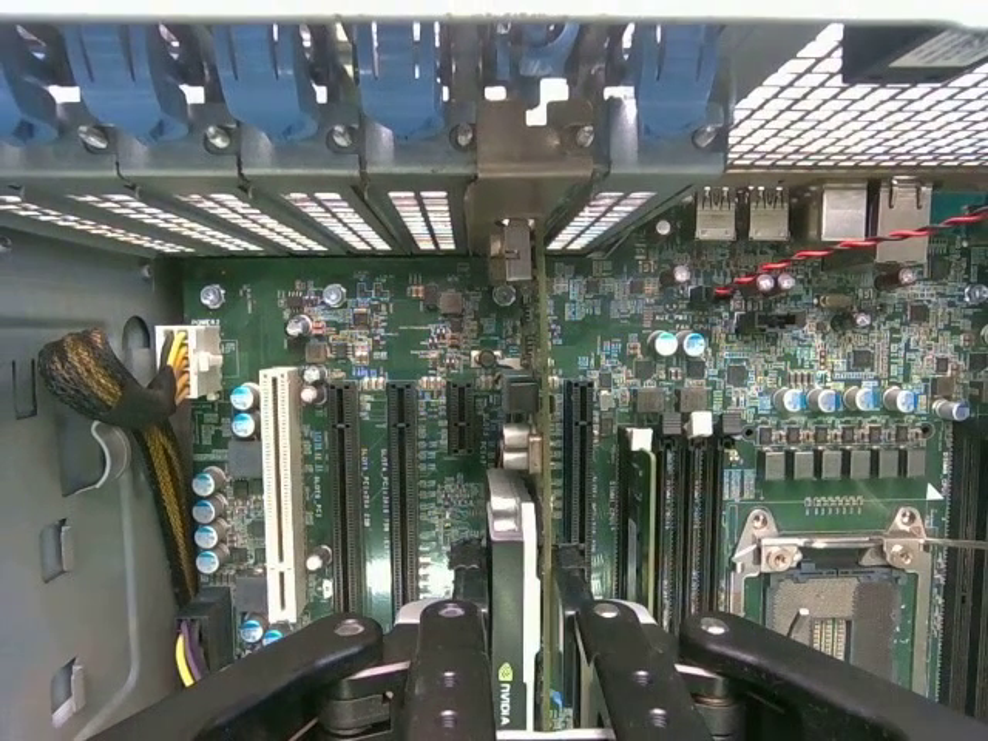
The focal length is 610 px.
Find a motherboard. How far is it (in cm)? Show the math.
Position in the image: (749, 440)
Edge pixels: (194, 412), (953, 458)
Size in the image = √((953 - 194)² + (458 - 412)²) = 760 px
Physical size ≈ 27.6 cm
Distance = focal length · physical size / size in the image = 610 · 27.6 / 760 = 22.2 cm
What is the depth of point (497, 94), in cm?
10.1
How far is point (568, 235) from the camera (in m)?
0.171
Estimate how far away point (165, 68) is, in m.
0.091
